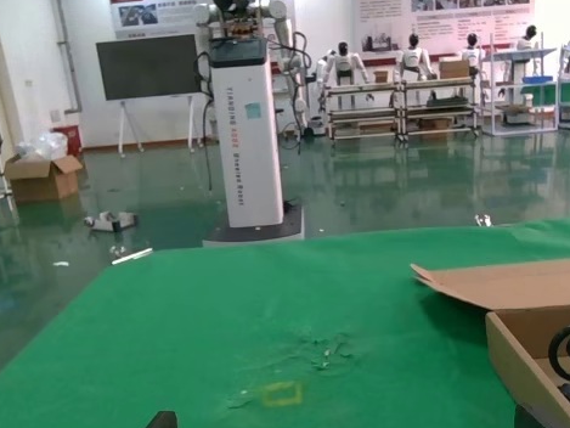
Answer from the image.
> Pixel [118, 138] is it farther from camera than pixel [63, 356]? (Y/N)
Y
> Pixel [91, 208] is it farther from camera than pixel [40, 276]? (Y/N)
Y
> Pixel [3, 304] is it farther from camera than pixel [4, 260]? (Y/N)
N
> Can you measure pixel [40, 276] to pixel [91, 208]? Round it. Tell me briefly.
About 5 ft, straight-line.
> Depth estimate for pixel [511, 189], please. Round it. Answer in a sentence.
The camera is 12 ft from pixel [511, 189].
